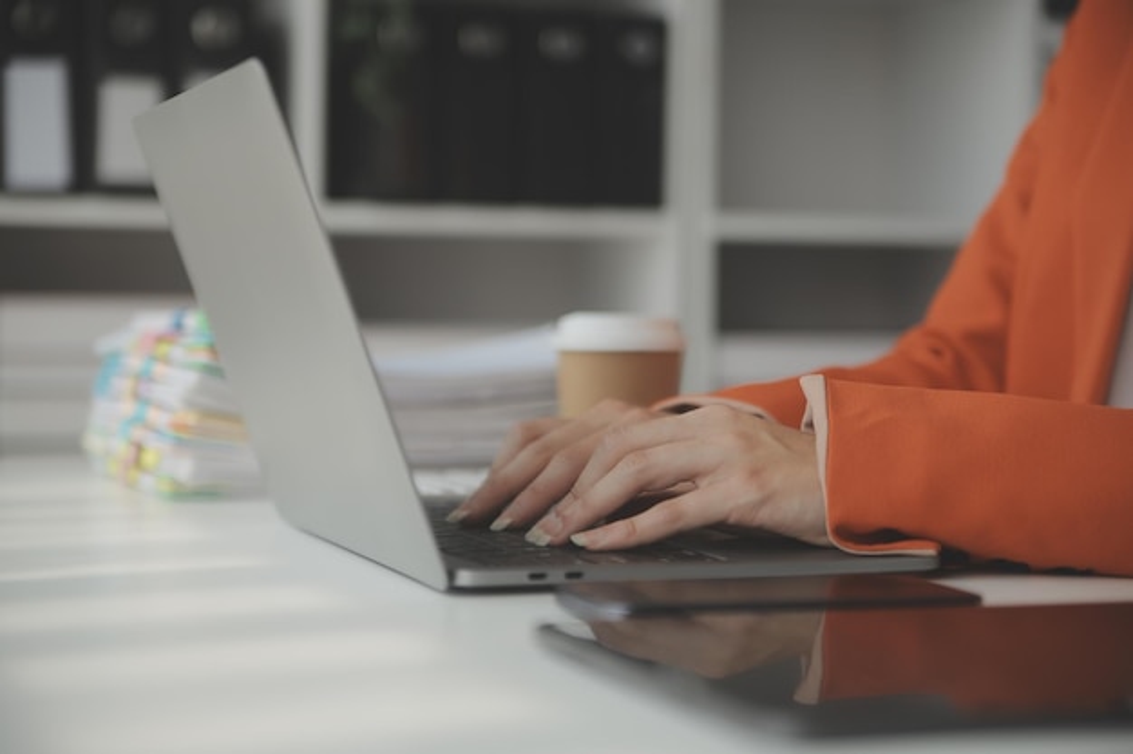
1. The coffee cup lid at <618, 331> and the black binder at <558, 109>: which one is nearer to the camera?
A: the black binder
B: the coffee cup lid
B
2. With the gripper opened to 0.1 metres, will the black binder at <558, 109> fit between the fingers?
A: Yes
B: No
A
